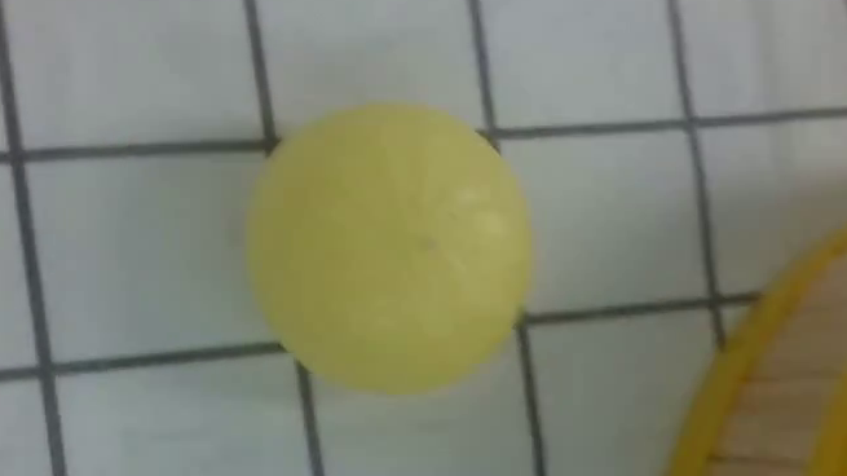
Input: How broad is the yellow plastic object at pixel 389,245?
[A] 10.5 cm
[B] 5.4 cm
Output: B
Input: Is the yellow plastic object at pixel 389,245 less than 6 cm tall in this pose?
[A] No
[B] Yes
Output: B
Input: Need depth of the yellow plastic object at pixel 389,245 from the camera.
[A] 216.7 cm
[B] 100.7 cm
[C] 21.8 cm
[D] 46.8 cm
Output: C
